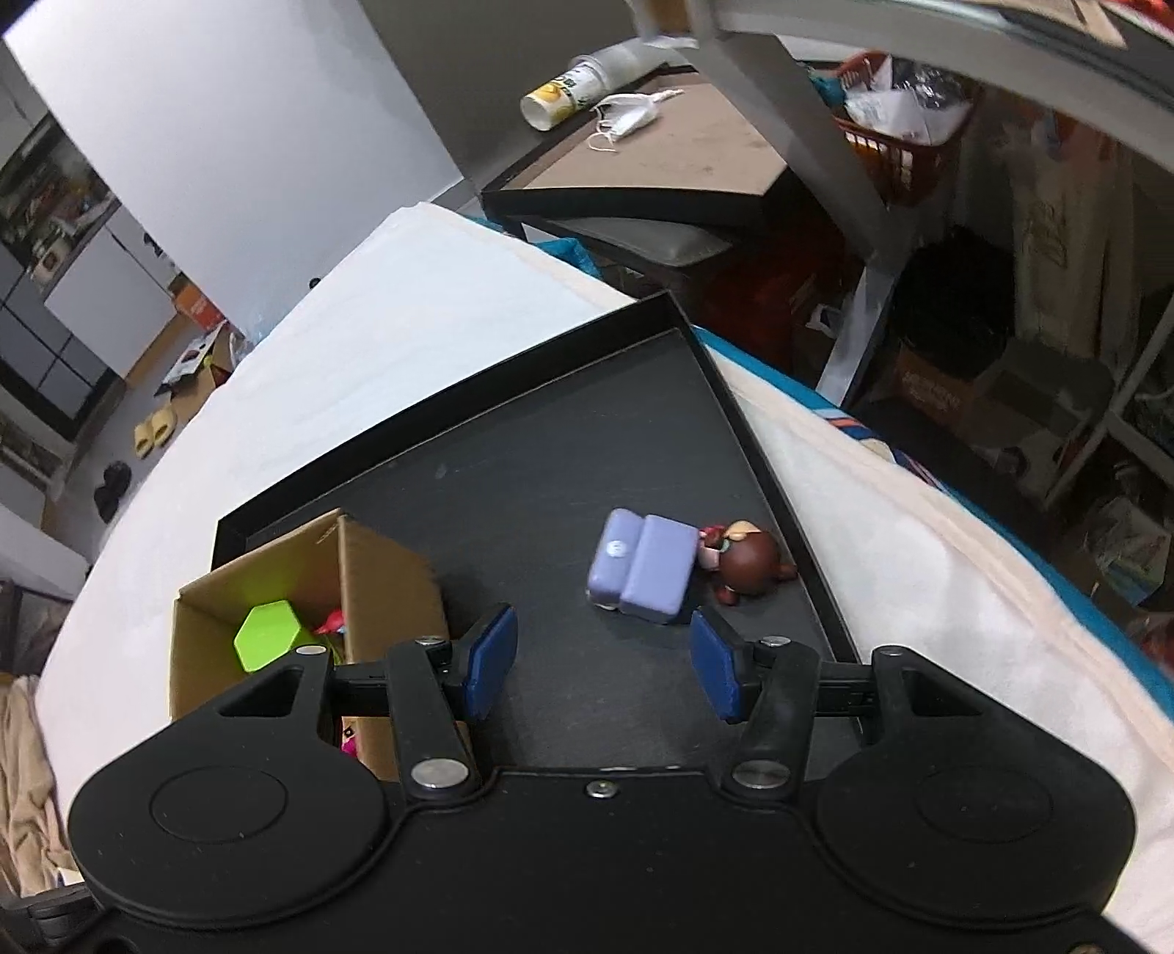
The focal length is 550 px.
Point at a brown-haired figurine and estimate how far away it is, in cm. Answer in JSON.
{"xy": [748, 564], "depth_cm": 23.6}
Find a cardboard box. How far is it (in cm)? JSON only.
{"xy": [397, 594], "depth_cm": 24.6}
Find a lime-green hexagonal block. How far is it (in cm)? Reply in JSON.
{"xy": [271, 630], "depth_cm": 26.4}
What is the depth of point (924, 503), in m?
0.241
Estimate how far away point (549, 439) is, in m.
0.337
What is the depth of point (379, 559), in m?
0.244
